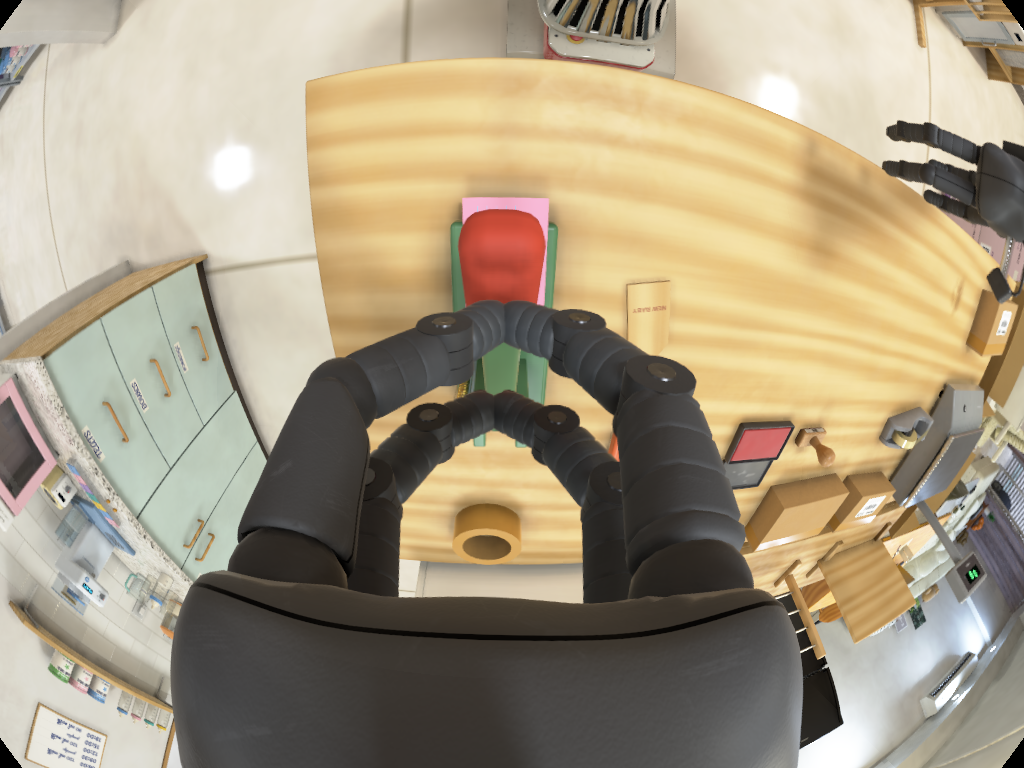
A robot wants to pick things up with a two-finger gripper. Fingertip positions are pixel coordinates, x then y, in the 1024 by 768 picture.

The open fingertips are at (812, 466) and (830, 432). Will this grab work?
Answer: Yes

